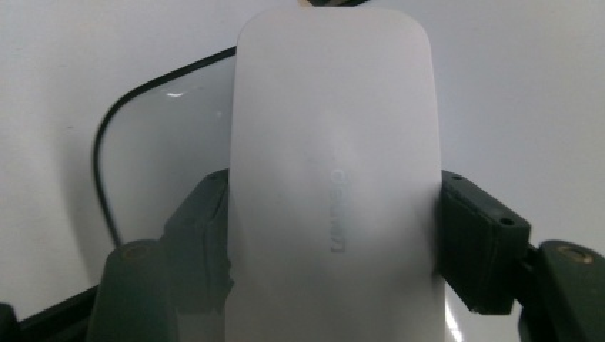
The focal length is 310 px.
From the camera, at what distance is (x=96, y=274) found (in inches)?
4.99

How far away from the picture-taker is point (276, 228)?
8.4 cm

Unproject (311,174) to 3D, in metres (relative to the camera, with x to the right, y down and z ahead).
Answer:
(0.003, 0.001, 0.085)

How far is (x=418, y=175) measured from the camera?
86 millimetres

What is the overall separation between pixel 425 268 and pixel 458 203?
0.065ft

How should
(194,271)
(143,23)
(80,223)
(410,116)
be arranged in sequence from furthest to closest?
(143,23) > (80,223) > (410,116) > (194,271)

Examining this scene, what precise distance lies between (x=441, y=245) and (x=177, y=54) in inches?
7.65

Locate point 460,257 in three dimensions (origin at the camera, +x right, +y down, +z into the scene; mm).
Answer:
(40, 22, 77)

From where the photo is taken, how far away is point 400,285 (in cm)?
8.2

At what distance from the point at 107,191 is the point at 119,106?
0.05 m

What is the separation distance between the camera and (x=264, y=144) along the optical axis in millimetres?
87

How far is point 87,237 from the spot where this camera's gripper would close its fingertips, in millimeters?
103

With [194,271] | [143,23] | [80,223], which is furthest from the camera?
[143,23]

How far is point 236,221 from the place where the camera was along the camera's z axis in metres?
0.09

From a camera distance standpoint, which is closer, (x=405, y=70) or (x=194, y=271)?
(x=194, y=271)

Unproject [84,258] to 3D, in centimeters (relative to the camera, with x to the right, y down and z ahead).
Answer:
(-8.9, 3.6, 12.6)

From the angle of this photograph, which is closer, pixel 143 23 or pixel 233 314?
pixel 233 314

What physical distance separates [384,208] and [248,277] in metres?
0.04

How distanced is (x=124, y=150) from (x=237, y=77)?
9.6 centimetres

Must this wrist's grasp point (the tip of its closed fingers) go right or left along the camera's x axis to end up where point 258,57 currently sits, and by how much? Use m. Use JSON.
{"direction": "left", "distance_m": 0.021}

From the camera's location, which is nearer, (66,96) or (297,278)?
(297,278)

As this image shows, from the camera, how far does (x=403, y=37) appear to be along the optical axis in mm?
93

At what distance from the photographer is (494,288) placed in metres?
0.07

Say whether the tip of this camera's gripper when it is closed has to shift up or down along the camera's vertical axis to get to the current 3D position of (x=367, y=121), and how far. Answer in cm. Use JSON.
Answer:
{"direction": "up", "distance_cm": 2.0}

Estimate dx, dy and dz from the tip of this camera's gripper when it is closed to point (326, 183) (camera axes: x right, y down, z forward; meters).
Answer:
(-0.002, -0.003, -0.027)

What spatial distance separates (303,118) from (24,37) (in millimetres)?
146

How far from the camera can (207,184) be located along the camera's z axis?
8.7 cm
